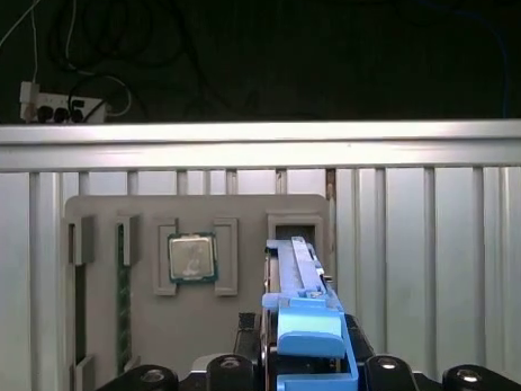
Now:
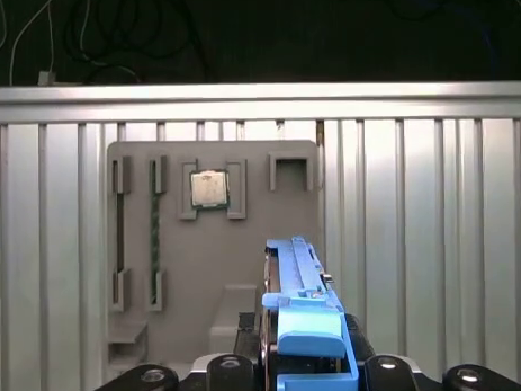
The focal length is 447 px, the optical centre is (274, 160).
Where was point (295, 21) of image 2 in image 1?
[296, 28]
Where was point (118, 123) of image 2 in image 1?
[80, 172]
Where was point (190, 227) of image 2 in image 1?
[169, 304]
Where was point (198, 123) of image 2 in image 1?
[179, 172]
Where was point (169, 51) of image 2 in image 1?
[161, 60]
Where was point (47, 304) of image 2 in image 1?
out of view
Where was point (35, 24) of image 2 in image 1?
[17, 31]
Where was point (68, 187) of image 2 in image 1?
[17, 252]
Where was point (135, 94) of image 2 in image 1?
[100, 136]
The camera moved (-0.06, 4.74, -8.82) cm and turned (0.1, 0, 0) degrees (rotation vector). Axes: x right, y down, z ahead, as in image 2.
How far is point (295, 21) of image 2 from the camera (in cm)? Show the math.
Same point in image 1: (296, 28)
Lens distortion: small
Without the rotation = (296, 28) rotated by (-0.1, 0, 0) degrees = (296, 29)
Disparity in y = 29 - 21 = 8 px, too small to triangulate
Estimated depth ≈ 128.4 cm
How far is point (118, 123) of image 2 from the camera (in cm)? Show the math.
Same point in image 1: (80, 172)
Lens distortion: small
Without the rotation = (80, 172) rotated by (-0.1, 0, 0) degrees = (80, 173)
Disparity in y = 173 - 123 = 50 px
Pixels from centre = 173 - 160 = 13 px
Depth = (focal length · move down - pixels from centre · move ahead) / disparity = (447 · 4.74 - 13 · (-8.82)) / 50 = (2118.78 - (-114.66)) / 50 = 2233.44 / 50 = 44.7 cm
